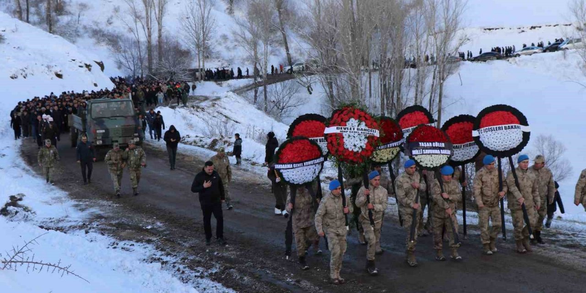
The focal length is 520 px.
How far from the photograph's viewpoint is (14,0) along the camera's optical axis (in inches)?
2400

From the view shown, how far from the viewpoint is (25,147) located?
909 inches

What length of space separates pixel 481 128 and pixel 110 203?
9.34 meters

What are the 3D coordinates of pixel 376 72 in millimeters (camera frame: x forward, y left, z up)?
(35031, -5645, 5026)

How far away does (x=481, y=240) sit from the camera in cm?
923

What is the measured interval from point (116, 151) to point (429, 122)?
8.58 meters

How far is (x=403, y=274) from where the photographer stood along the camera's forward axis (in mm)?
8242

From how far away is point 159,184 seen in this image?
15.8m

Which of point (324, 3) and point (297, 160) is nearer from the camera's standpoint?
point (297, 160)

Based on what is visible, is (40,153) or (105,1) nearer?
(40,153)

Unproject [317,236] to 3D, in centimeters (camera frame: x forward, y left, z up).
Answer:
(921, -43, -159)

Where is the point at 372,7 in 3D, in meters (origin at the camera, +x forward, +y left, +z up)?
(28.48, -4.36, 7.63)

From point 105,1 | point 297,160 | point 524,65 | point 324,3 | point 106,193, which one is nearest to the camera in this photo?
point 297,160

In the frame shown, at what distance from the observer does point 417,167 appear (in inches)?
386

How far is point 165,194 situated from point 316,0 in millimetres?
22989

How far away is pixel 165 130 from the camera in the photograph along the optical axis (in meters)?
27.5

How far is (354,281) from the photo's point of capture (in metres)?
8.06

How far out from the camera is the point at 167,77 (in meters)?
49.9

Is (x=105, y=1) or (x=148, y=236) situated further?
(x=105, y=1)

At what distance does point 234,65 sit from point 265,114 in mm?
21998

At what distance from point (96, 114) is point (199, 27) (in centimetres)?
3278

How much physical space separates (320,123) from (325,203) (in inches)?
92.4

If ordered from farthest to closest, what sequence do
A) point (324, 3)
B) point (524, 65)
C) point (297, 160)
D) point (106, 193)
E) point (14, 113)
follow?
point (524, 65) > point (324, 3) > point (14, 113) > point (106, 193) > point (297, 160)
